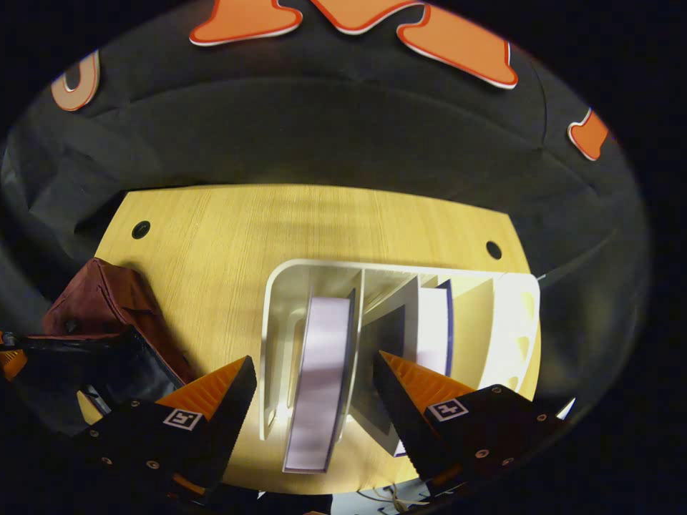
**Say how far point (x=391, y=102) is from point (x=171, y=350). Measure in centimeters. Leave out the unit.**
51

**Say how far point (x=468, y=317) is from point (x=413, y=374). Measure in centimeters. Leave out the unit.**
19

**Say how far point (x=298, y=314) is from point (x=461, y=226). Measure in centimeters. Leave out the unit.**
47

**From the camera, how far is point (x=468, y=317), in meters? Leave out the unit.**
0.26

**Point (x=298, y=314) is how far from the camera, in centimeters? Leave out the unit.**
34

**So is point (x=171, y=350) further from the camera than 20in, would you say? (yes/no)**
No

